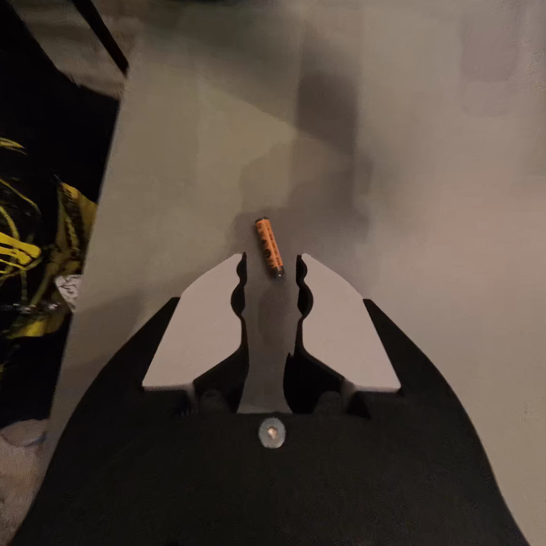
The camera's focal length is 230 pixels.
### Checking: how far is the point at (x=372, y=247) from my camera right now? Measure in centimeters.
It's about 17.2 centimeters away.

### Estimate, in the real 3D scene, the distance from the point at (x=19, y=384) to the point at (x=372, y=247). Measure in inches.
Straight line: 14.2 inches.

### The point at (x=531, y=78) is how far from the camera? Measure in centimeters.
The camera is 18.4 centimeters from the point at (x=531, y=78).

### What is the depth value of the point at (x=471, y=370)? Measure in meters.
I'd say 0.161 meters.

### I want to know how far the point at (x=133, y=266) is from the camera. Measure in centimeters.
Around 17.4 centimeters.

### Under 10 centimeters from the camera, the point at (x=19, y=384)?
No

